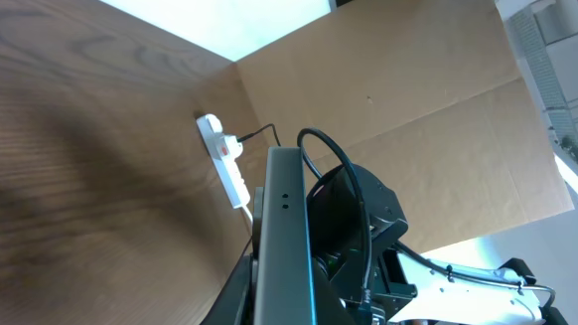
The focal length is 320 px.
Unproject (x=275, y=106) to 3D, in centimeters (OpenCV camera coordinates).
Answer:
(-4.5, -18.6, 108.2)

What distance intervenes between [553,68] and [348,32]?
2740 mm

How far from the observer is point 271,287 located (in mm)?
72

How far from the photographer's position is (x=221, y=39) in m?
0.887

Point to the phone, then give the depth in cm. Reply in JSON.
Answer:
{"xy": [285, 228], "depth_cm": 8.8}

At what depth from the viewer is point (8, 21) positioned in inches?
13.81

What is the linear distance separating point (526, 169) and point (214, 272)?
0.910 m

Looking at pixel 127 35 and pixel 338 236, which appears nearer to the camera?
pixel 338 236

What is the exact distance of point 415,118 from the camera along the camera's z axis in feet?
3.191

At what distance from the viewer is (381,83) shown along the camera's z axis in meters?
0.984

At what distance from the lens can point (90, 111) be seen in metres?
0.413

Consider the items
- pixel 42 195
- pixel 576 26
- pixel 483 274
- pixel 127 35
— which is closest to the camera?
pixel 42 195

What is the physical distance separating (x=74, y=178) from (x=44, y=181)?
0.035m

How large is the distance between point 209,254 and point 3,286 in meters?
0.306

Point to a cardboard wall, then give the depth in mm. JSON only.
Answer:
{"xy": [395, 89], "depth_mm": 976}

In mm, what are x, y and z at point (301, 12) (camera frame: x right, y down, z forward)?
(36, -436, 931)

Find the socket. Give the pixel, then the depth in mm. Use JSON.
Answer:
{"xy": [224, 161], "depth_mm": 680}

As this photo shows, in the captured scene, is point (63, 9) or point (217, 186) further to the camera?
point (217, 186)

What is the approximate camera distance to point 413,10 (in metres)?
0.934

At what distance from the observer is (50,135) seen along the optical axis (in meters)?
0.346
